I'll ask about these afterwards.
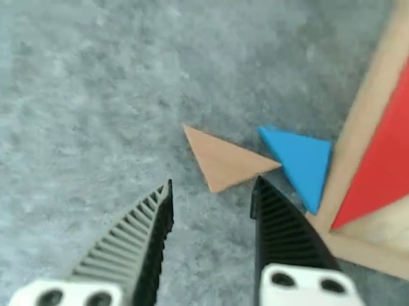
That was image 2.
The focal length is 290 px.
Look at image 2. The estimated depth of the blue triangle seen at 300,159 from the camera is 13.2 centimeters.
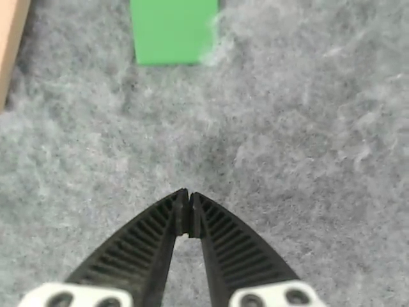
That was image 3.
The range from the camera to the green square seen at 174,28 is 11.7 centimeters.
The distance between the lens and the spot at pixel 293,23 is 13.1 centimeters.
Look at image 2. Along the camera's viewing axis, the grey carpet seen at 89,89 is 13.1 centimeters out.
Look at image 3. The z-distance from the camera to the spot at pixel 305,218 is 15.3 centimeters.
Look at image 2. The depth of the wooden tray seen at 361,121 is 12.9 centimeters.
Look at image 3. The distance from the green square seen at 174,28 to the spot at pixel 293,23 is 5.4 centimeters.
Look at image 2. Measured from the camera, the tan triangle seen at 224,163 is 13.1 centimeters away.
